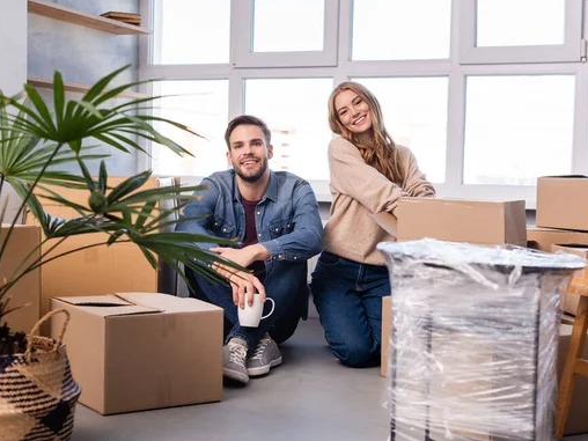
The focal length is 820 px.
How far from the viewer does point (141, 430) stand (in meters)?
2.14

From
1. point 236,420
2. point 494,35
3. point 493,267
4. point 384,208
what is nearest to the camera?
point 493,267

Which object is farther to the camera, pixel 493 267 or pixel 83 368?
pixel 83 368

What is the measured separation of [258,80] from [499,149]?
1.26 meters

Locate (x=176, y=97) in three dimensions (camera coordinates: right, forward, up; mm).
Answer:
(-617, 4338, 645)

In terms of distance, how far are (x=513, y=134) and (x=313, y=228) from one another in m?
1.27

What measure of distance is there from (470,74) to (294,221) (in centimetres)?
125

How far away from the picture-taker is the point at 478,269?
1.66 m

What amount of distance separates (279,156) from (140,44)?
963 mm

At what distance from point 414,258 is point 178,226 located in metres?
1.48

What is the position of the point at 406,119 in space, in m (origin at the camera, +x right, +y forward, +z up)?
(0.54, 3.95, 0.48)

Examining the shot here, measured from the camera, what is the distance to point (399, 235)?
8.51 ft

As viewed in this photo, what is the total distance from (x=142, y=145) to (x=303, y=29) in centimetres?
108

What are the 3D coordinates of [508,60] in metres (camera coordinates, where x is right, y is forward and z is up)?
(0.97, 3.73, 0.72)

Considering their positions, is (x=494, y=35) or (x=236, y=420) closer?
(x=236, y=420)

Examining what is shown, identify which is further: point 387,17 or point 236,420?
point 387,17

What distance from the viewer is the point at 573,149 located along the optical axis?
3.65m

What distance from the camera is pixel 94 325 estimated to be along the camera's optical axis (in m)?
2.27

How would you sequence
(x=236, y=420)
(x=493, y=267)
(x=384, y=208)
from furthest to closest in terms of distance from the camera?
(x=384, y=208), (x=236, y=420), (x=493, y=267)

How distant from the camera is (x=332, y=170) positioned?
3.13 m

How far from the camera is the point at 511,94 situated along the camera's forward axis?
3797 mm

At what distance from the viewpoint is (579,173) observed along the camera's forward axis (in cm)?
366

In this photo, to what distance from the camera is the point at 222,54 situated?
4.27 m
